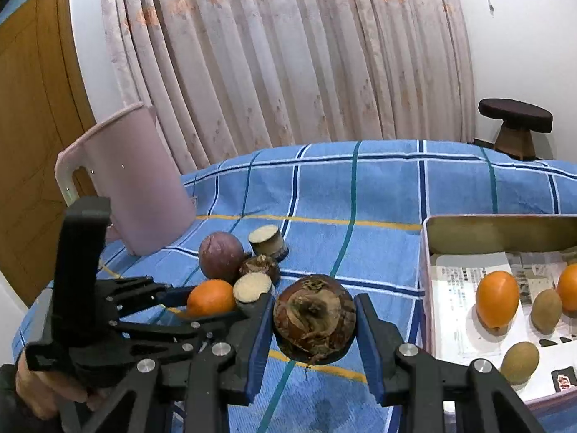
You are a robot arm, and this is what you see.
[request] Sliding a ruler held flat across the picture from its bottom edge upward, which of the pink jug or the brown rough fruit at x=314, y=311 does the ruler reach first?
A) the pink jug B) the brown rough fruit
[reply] B
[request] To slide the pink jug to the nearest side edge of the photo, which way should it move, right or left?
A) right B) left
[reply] B
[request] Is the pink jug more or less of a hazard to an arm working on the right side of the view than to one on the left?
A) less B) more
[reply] A
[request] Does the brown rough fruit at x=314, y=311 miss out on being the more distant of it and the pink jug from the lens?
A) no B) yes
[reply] B
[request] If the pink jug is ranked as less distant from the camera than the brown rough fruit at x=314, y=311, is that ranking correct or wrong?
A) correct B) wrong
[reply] B
